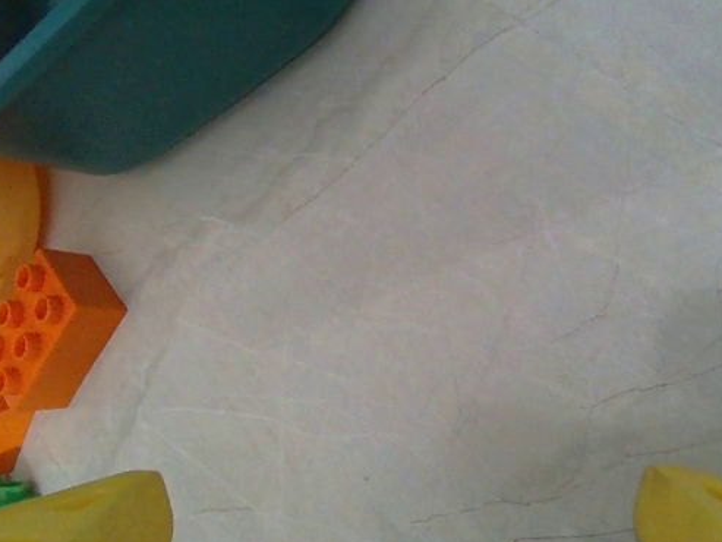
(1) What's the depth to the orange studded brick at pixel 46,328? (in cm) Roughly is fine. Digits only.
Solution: 19
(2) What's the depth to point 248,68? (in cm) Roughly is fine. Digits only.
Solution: 17
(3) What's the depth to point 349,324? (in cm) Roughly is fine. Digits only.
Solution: 15
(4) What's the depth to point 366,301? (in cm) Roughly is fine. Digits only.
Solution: 15
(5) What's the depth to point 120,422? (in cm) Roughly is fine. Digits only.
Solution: 20
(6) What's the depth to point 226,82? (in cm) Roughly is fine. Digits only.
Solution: 17
